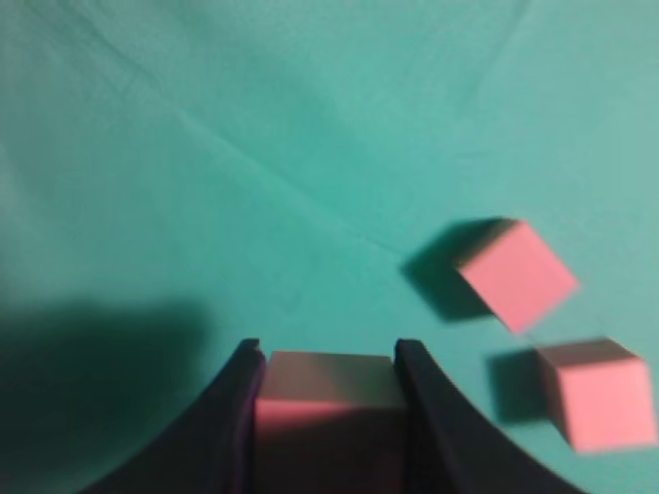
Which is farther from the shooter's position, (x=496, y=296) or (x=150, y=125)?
(x=150, y=125)

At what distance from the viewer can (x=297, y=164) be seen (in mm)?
222

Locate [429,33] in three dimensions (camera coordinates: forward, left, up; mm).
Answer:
(214, -41, 82)

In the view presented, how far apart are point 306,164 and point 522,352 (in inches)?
4.84

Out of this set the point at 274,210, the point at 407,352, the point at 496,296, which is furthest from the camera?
the point at 274,210

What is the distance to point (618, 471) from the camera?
0.215m

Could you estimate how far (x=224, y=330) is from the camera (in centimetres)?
22.9

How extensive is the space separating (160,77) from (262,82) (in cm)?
4.7

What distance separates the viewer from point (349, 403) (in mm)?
96

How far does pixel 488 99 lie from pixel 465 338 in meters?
0.102

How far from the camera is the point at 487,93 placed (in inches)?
8.36

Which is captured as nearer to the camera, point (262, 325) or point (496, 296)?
point (496, 296)

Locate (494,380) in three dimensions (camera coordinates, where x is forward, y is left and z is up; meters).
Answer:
(0.218, -0.070, -0.065)

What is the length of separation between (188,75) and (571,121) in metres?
0.165

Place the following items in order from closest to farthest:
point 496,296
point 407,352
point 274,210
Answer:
1. point 407,352
2. point 496,296
3. point 274,210

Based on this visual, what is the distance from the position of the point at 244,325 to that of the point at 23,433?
119 mm

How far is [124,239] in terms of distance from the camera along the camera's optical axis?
0.760 feet

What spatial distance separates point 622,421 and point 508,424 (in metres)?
0.047

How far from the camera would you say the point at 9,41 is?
0.771 ft

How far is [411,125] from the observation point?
216 mm

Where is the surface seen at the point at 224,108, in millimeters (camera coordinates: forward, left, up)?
(225, 47, 53)

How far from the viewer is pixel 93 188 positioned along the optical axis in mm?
233

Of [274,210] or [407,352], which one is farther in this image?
[274,210]
